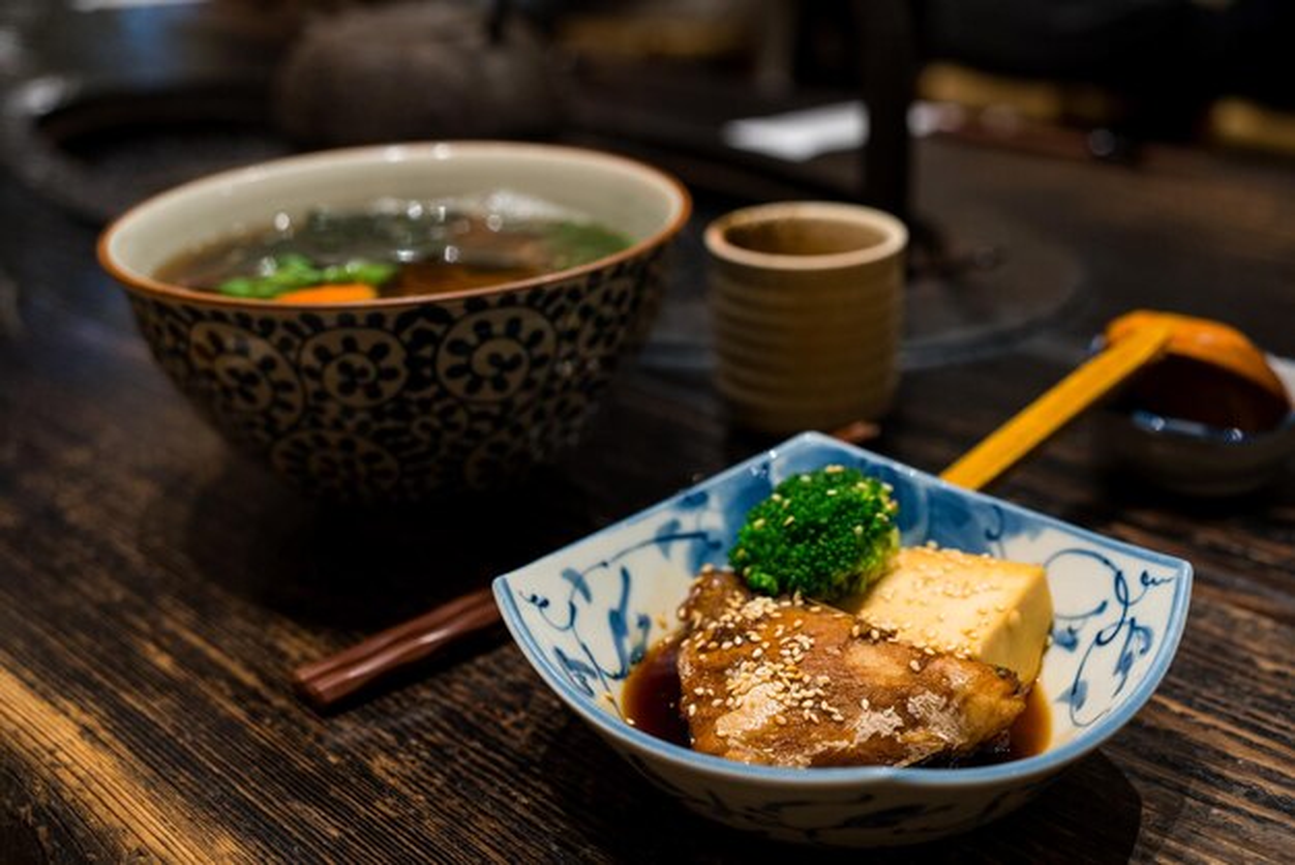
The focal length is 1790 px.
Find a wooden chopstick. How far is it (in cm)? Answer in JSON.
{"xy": [429, 632], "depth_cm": 42.0}
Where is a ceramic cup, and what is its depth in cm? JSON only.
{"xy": [805, 313], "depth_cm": 50.7}
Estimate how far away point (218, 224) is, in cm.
49.1
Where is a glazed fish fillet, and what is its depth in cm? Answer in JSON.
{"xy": [828, 683], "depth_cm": 36.2}
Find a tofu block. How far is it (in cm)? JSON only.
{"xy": [965, 607], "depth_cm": 38.4}
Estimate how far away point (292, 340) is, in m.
0.41
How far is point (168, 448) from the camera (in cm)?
54.0
